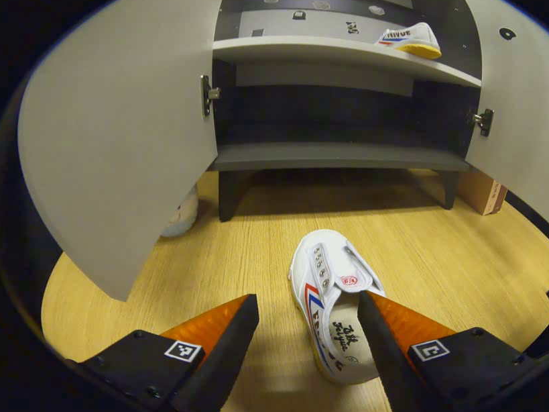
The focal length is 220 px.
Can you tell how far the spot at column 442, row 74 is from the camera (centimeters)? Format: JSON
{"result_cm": 25.4}
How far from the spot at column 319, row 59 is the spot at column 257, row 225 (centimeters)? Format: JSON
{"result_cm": 43.7}
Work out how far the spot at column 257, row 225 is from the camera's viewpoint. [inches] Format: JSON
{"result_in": 14.6}
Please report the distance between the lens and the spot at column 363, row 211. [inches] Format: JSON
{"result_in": 15.0}
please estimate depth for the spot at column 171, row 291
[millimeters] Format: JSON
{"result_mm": 259}
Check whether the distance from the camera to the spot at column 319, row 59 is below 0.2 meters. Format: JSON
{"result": false}
